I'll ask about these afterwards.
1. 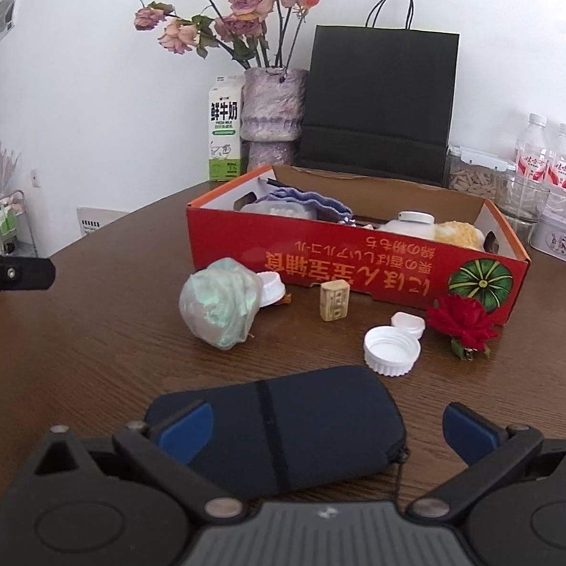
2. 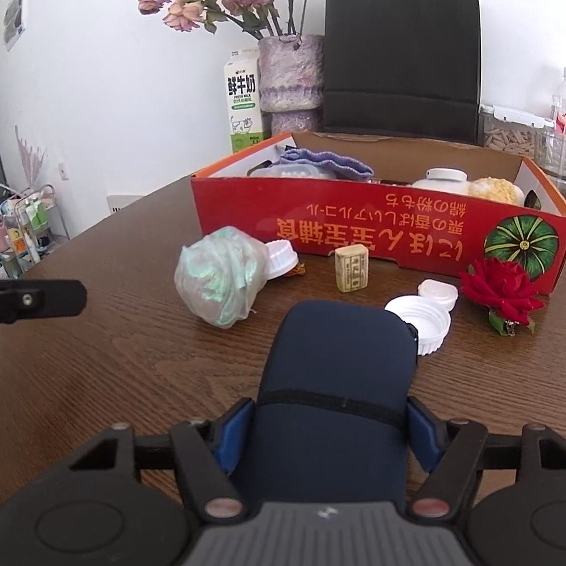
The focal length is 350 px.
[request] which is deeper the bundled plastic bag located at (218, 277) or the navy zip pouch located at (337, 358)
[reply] bundled plastic bag
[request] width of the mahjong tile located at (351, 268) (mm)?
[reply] 25
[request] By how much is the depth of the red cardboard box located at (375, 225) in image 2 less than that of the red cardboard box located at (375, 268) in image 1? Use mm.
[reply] 45
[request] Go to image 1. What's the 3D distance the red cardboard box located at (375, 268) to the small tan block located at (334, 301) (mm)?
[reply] 52
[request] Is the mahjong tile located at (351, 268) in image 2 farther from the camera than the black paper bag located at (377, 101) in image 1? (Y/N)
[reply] N
